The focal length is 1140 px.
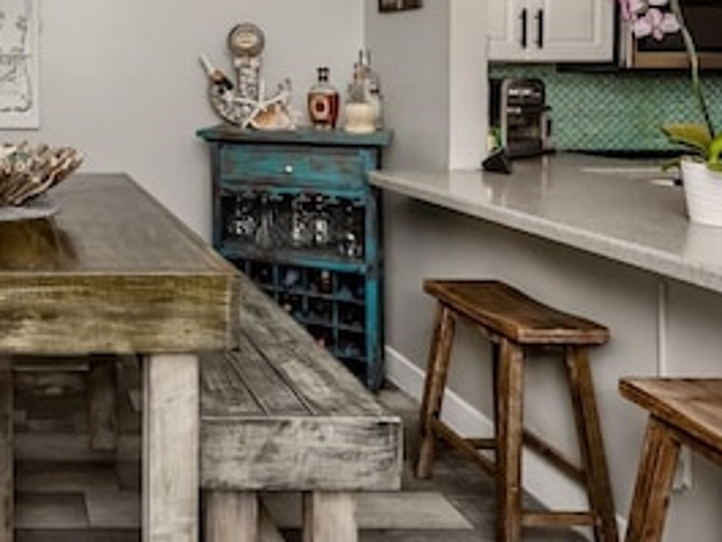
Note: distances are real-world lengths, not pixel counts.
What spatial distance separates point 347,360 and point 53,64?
1721 millimetres

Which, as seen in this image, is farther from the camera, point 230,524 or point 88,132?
point 88,132

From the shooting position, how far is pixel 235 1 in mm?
4689

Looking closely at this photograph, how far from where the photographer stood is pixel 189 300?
74.6 inches

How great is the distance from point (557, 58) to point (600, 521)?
2057 millimetres

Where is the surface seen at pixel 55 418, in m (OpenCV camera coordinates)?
(-1.04, 0.51, 3.82)

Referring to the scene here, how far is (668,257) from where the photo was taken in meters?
2.20

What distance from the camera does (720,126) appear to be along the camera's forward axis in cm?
484

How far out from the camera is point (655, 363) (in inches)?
110

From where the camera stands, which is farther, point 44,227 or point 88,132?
point 88,132

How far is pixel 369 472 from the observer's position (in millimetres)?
2176

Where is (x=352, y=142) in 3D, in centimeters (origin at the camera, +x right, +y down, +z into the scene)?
(-4, -46, 414)

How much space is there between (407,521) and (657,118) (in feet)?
7.81

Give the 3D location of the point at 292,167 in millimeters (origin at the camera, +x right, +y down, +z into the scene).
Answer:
(-259, -388, 4248)

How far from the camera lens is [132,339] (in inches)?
74.1

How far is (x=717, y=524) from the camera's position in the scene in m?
2.57

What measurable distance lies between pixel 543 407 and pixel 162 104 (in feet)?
7.18

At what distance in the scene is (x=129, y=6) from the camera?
460 cm

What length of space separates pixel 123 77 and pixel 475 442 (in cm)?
229

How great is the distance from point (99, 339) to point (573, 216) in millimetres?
1302
